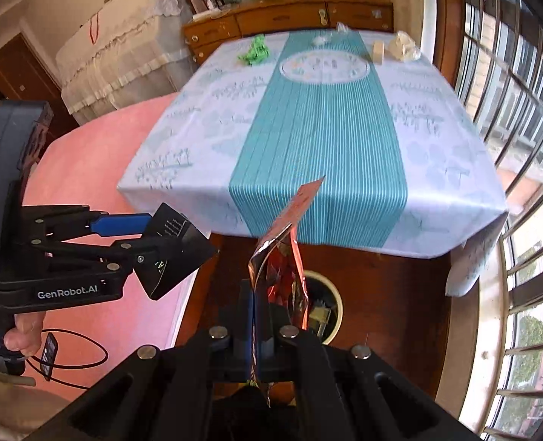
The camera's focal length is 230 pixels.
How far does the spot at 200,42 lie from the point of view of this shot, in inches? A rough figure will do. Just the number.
42
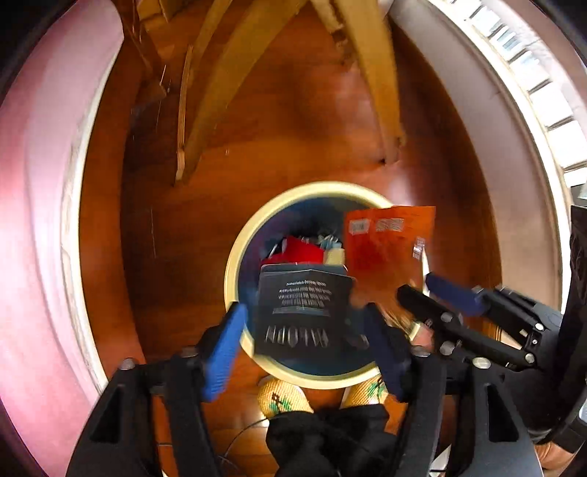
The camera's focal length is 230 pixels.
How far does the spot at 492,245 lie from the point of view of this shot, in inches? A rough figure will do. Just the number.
19
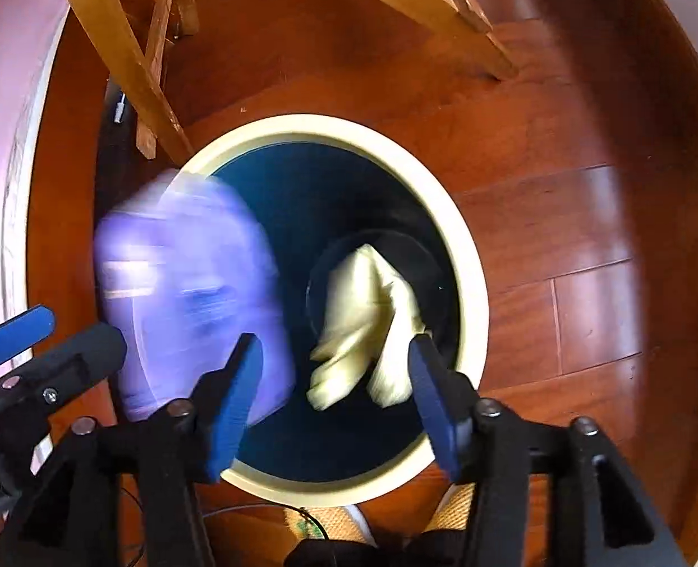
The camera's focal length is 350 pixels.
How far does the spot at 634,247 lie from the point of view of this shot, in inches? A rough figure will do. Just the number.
13
